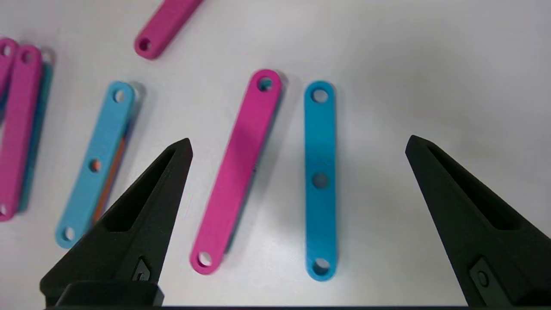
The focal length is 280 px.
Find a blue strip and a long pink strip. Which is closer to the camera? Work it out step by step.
Blue strip: pixel (320, 136), depth: about 16.2 cm
Long pink strip: pixel (26, 74), depth: about 19.8 cm
Depths: 16.2 < 19.8
Closer to the camera: blue strip
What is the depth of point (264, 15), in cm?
17.9
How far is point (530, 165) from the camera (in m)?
0.15
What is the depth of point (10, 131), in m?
0.20
